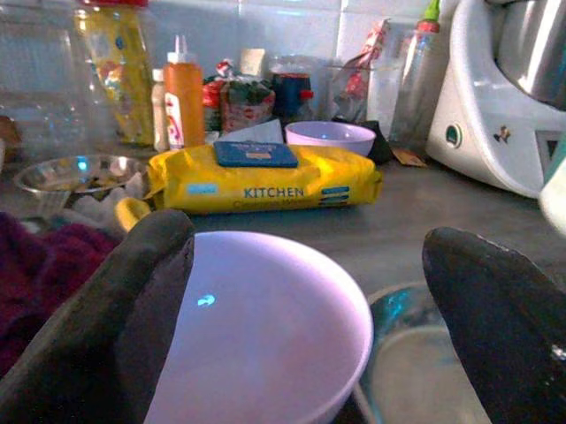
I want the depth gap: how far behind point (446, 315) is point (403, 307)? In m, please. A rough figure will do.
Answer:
0.14 metres.
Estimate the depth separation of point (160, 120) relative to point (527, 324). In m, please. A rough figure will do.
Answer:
0.46 metres.
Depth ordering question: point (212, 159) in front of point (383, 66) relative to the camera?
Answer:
Yes.
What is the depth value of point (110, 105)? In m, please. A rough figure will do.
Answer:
0.56 metres.
